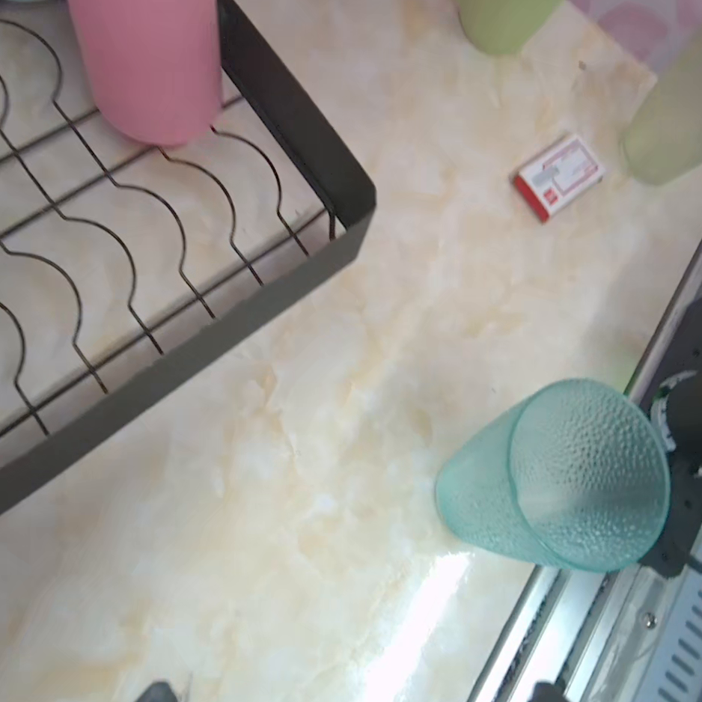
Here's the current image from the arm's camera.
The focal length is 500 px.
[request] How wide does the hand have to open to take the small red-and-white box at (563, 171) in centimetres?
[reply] 4.1
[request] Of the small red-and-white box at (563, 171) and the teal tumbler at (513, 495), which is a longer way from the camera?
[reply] small red-and-white box
